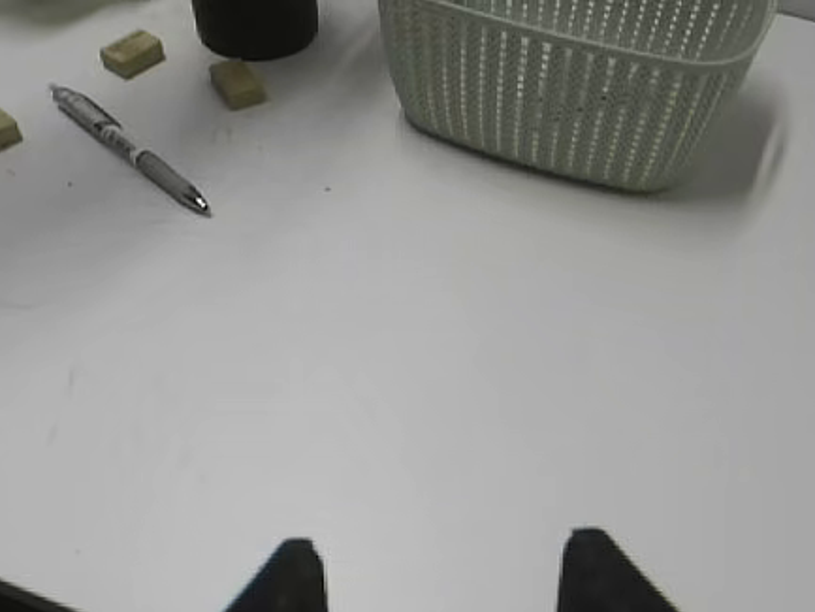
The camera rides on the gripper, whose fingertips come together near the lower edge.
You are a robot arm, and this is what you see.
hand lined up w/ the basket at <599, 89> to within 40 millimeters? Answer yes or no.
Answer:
No
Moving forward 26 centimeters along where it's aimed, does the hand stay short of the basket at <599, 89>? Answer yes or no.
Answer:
Yes
